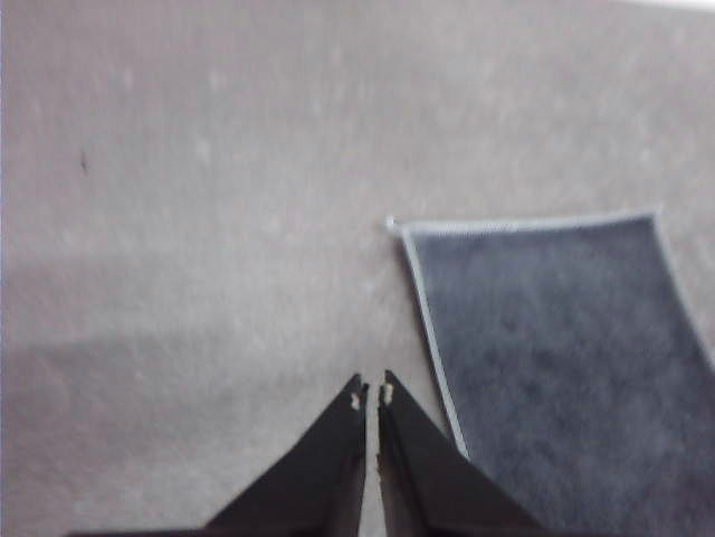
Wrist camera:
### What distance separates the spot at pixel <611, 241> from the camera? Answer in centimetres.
44.4 cm

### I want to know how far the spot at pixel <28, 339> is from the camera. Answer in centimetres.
27.9 cm

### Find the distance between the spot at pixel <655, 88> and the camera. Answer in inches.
23.3 in

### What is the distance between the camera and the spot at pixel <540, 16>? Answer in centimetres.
60.4 cm

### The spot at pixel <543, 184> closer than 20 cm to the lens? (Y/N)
N

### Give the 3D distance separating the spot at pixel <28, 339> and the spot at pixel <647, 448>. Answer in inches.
15.3 in

